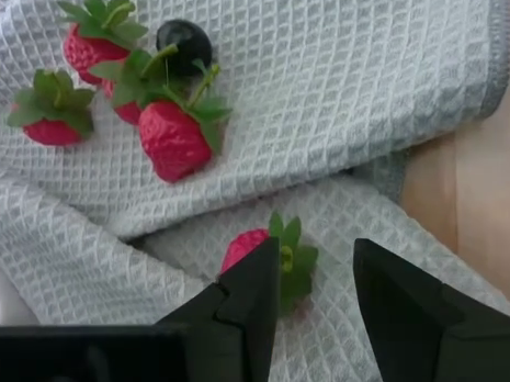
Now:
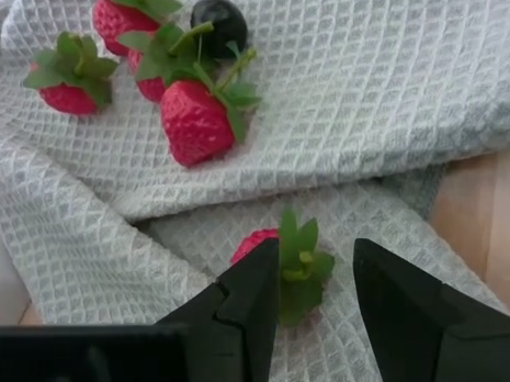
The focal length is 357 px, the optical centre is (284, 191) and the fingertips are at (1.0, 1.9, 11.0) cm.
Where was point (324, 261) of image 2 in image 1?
[308, 253]
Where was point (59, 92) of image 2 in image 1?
[42, 127]
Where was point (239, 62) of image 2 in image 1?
[207, 77]
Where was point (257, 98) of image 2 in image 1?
[228, 109]
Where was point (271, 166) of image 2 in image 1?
[247, 172]
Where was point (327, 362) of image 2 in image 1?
[322, 346]
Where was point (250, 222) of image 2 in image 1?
[237, 225]
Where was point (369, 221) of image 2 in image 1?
[344, 210]
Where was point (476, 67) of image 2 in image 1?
[421, 57]
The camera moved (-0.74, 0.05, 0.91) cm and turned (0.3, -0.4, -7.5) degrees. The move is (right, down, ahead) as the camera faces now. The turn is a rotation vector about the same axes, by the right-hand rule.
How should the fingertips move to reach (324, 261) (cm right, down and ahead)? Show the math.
Match in image 1: (308, 253)
Lens distortion: small
Without the rotation = (308, 253) rotated by (-0.3, 0.4, 7.5) degrees = (302, 258)
Parallax in x = 302 − 324 = -22 px
Pixels from centre = 302 − 284 = 18 px
Depth = (focal length × move right − pixels from centre × move ahead) ÷ parallax = (357 × (-0.74) − 18 × 0.91) ÷ (-22) = (-264.18 − 16.38) ÷ (-22) = -280.56 ÷ (-22) = 12.8 cm
Right of the camera = (x − centre x) × depth ÷ focal length = (324 − 284) × 12.8 ÷ 357 = 1.4 cm
Down from the camera = (y − centre y) × depth ÷ focal length = (261 − 191) × 12.8 ÷ 357 = 2.5 cm
From the fingertips = (right, down, depth) − fingertips = (1.4, 2.5, 12.8) − (1.0, 1.9, 11.0) = (0.4, 0.6, 1.8) cm
Is that point where the fingertips would close? maybe
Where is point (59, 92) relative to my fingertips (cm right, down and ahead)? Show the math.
Match in image 1: (42, 127)
Lens distortion: small
Without the rotation = (42, 127) rotated by (-0.3, 0.4, 7.5) degrees = (56, 99)
Parallax in y = 99 − 92 = 7 px, too small to triangulate
Estimated depth ≈ 16.5 cm
Right of the camera ≈ -10.6 cm
Down from the camera ≈ -4.6 cm
From the fingertips = (right, down, depth) − fingertips = (-10.6, -4.6, 16.5) − (1.0, 1.9, 11.0) = (-11.6, -6.5, 5.5) cm
Is that point where the fingertips would close? no
